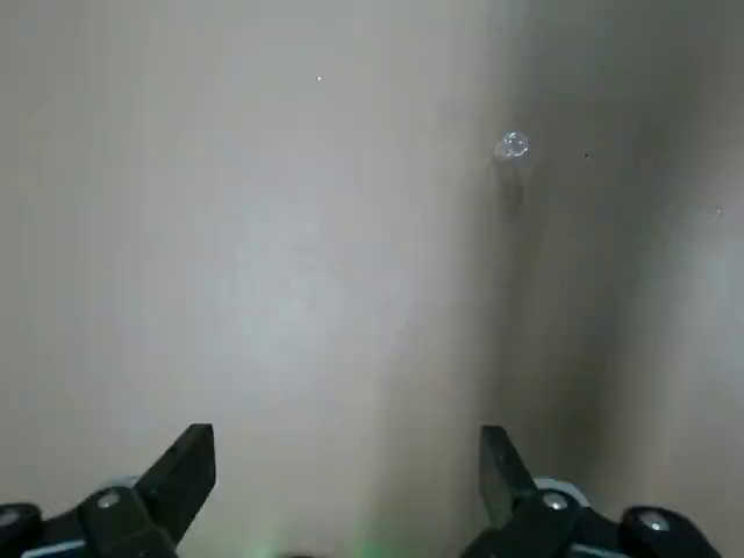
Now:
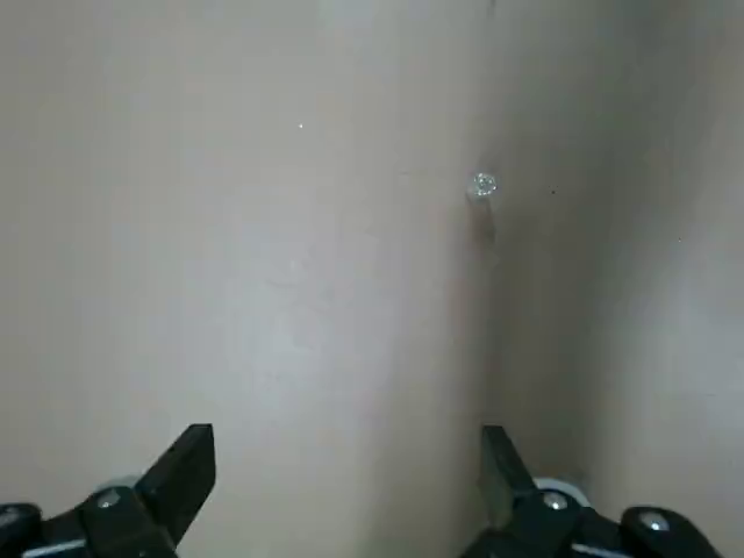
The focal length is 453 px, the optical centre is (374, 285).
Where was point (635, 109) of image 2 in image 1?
[683, 63]
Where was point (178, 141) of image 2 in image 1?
[184, 96]
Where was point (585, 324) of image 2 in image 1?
[614, 298]
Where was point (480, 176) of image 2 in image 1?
[511, 136]
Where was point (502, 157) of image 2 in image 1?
[533, 116]
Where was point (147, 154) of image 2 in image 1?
[151, 110]
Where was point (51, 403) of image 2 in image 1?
[60, 371]
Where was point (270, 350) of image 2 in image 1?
[282, 320]
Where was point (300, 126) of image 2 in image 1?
[315, 80]
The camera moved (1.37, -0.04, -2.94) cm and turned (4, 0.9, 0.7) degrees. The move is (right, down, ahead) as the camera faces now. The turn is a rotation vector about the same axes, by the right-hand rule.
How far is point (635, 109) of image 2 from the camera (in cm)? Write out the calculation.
In image 1: (683, 63)
Lens distortion: small
With the camera's turn undone = (683, 63) rotated by (-4, -0.9, -0.7) degrees = (661, 99)
Parallax in x = 661 - 635 = 26 px
Pixels from centre = 661 - 374 = 287 px
Depth = (focal length * move right - pixels from centre * move ahead) / parallax = (453 * 1.37 - 287 * (-2.94)) / 26 = (620.61 - (-843.78)) / 26 = 1464.39 / 26 = 56.3 cm
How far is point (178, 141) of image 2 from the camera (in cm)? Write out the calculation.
In image 1: (184, 96)
Lens distortion: small
With the camera's turn undone = (184, 96) rotated by (-4, -0.9, -0.7) degrees = (179, 133)
Parallax in y = 133 - 141 = -8 px, too small to triangulate
Depth by eye: about 58.4 cm
